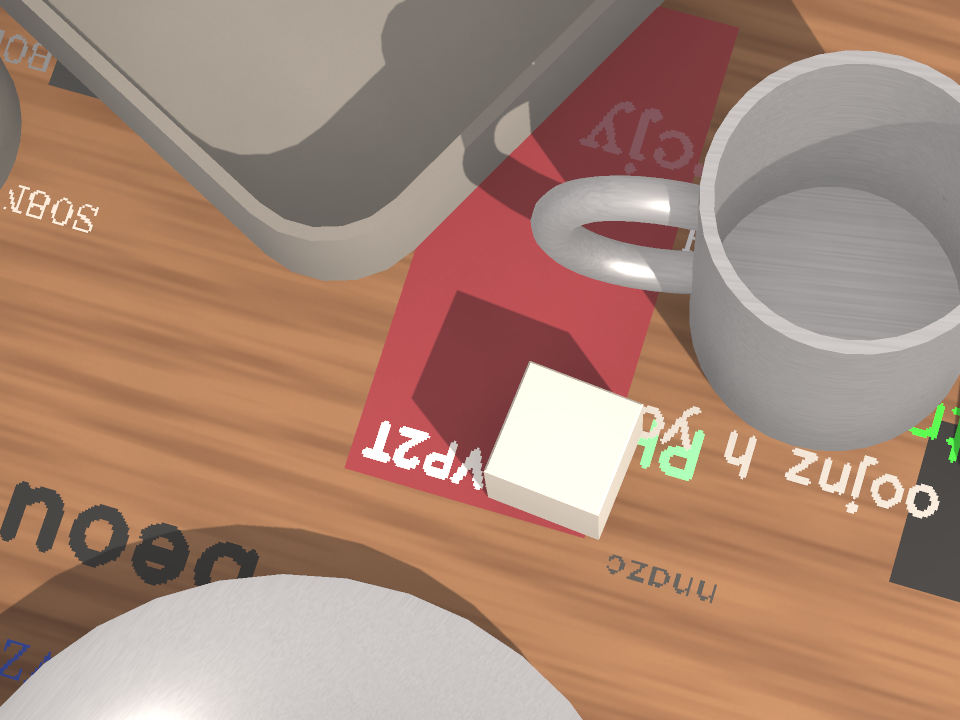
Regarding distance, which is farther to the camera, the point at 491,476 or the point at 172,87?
the point at 172,87

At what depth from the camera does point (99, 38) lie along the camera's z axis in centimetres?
73.5

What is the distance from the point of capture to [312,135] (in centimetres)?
72.6

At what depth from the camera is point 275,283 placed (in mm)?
720

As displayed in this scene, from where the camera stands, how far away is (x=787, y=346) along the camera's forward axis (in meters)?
0.628

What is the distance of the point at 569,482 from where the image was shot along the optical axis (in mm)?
676

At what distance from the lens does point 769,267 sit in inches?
28.01

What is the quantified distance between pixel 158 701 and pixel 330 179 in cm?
13.2

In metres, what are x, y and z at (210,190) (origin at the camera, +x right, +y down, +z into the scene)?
(-0.063, -0.040, 0.710)

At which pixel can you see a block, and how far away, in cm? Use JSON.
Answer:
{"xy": [564, 450], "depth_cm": 67.8}

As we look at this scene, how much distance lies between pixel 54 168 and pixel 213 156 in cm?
3.9

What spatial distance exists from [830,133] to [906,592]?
4.23 inches

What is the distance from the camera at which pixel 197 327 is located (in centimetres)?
71.8

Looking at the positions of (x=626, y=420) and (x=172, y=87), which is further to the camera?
(x=172, y=87)

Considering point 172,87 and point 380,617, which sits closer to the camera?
point 380,617

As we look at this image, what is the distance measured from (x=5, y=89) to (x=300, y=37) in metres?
0.073

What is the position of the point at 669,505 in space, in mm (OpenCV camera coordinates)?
(44, 34, 702)

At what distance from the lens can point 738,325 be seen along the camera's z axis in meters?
0.640
